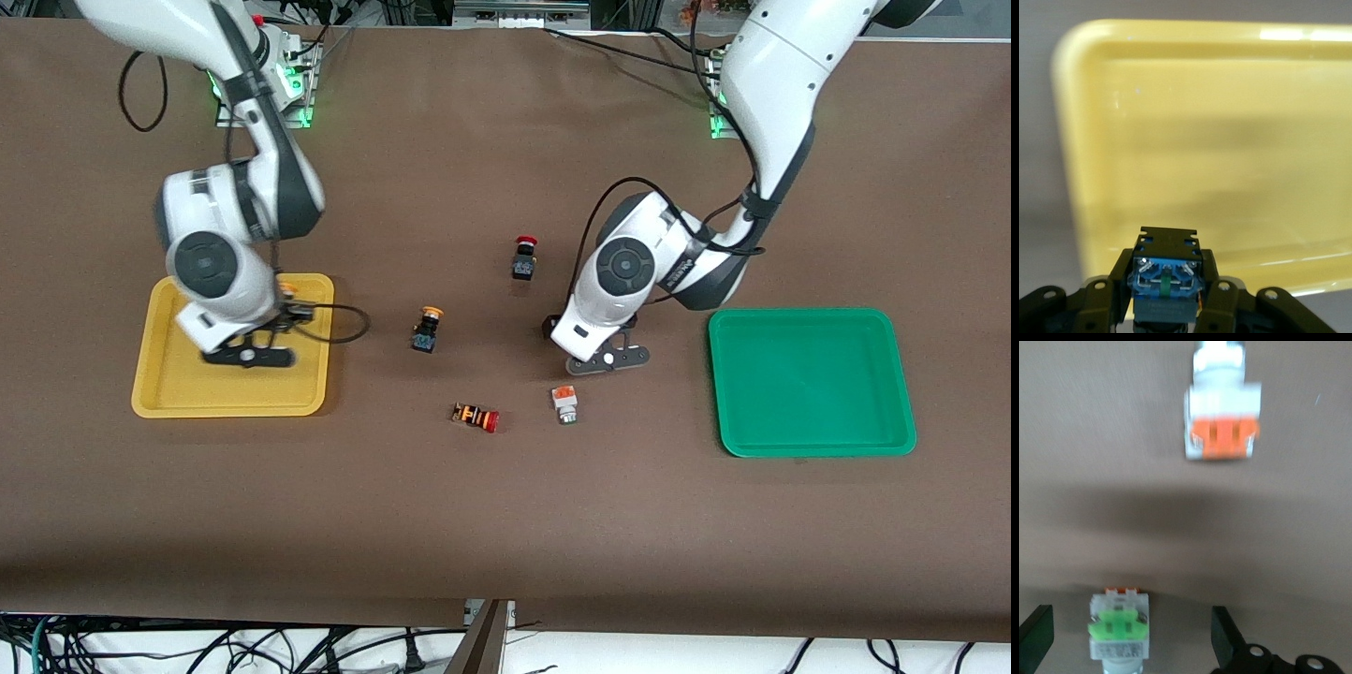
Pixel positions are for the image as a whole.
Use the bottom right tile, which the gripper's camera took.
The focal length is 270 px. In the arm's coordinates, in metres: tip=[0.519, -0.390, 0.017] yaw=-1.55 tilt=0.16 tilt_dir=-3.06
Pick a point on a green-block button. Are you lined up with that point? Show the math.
Green-block button: at (1118, 636)
Where the gripper would land: (1133, 610)
Gap right in the image ~ -0.009 m
Gap up in the image ~ -0.015 m
Image right, in the arm's axes = (cos(yaw), sin(yaw)) = (cos(-1.55), sin(-1.55)) = (0.021, -1.000)
Image up, in the arm's axes = (-sin(yaw), cos(yaw)) = (1.000, 0.021)
Move = gap right * image right + gap up * image up = -0.009 * (0.021, -1.000) + (-0.015) * (1.000, 0.021) = (-0.015, 0.009) m
Goal = tip + move = (0.519, -0.390) + (-0.015, 0.009) = (0.504, -0.381) m
Distance to move = sqrt((-0.015)**2 + 0.009**2) = 0.017 m
Lined up (within 0.02 m)? 0.017 < 0.02, so yes
